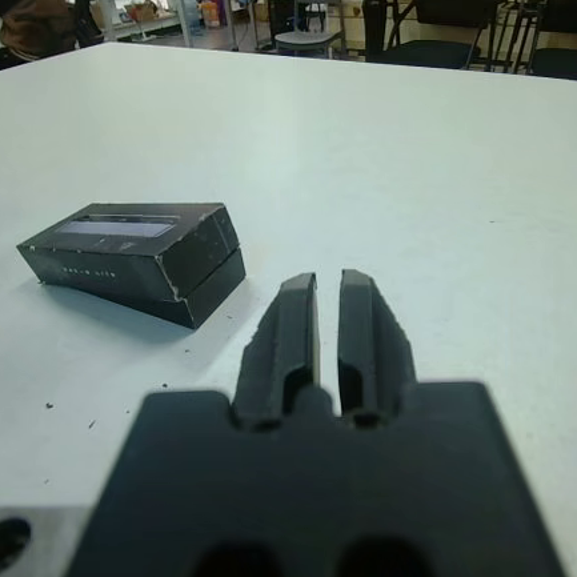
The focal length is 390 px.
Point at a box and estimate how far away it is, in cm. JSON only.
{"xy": [133, 263], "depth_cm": 18.0}
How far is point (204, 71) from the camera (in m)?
0.599
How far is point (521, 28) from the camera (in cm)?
186.4
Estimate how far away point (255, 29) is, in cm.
312.5
